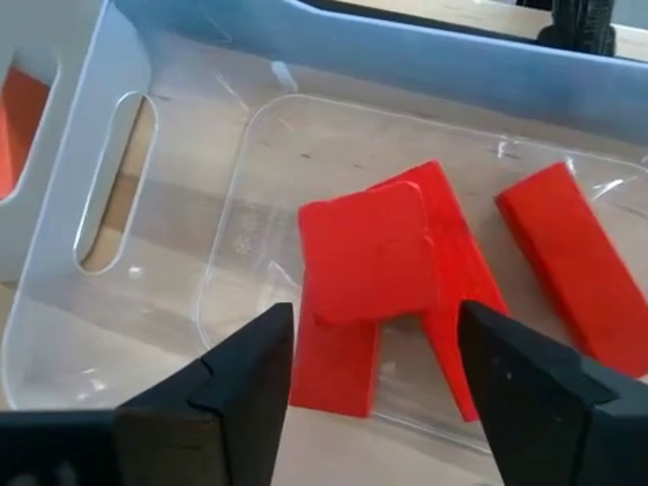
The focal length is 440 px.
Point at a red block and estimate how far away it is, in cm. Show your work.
Location: (583, 276)
Edge pixels: (526, 179), (643, 374)
Size in pixels = √((643 − 526)² + (374 − 179)²) = 227 px
Actual size ≈ 7.5 cm
Distance from the camera = focal length × actual size / size in pixels = 440 × 7.5 / 227 = 14.5 cm
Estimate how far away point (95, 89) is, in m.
0.18
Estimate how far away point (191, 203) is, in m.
0.20
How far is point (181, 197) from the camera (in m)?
0.20
